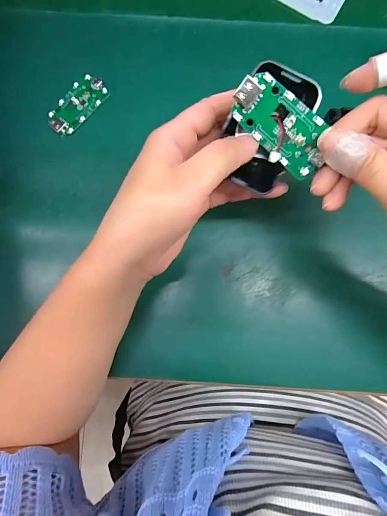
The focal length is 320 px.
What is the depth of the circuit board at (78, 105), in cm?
30.6
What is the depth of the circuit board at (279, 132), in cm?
18.2
